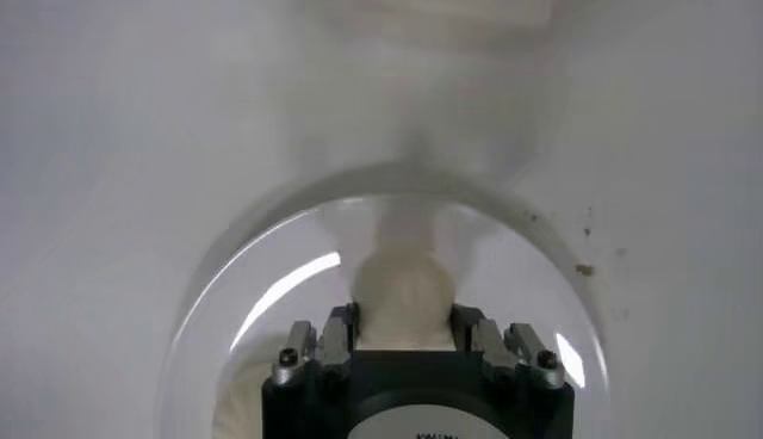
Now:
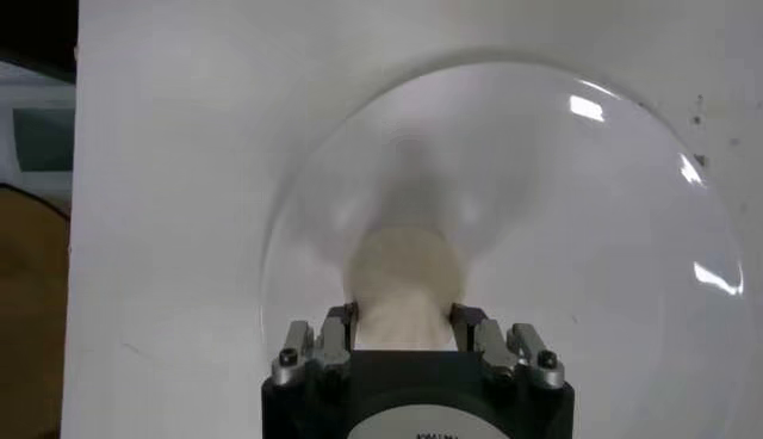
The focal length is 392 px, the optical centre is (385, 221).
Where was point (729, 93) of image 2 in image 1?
[617, 206]
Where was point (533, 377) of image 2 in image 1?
on the gripper
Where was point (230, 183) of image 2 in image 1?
[134, 292]
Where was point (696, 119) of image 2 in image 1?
[586, 231]
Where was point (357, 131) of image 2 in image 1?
[249, 253]
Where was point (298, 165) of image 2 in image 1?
[199, 275]
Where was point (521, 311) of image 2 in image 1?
hidden
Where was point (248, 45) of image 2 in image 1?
[149, 157]
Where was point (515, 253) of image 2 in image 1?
hidden
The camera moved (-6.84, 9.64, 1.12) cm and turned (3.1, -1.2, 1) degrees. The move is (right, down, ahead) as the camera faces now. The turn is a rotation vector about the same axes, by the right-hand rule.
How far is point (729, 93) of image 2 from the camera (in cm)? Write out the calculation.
In image 1: (617, 206)
Lens distortion: small
Corrected for the turn = (617, 206) rotated by (-3.1, 1.2, -1) degrees = (628, 223)
Shift in y = 223 - 93 = 130 px
Pixels from centre = 223 - 221 = 2 px
Depth = (focal length · move down - pixels from centre · move ahead) / shift = (392 · 9.64 - 2 · 1.12) / 130 = (3778.88 - 2.24) / 130 = 3776.64 / 130 = 29.1 cm
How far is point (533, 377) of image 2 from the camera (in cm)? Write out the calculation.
In image 1: it moves with the camera, so can't triangulate
Estimated depth ≈ 14.8 cm
